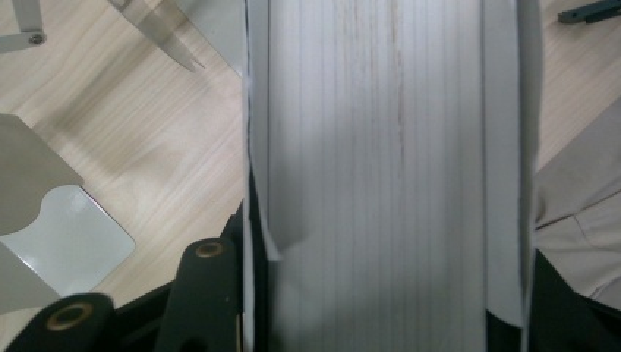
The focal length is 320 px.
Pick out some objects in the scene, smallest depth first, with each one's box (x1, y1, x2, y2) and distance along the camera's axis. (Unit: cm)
1. metal knife blade: [108, 0, 202, 72]; 26.9 cm
2. gray cloth: [535, 100, 621, 309]; 36.5 cm

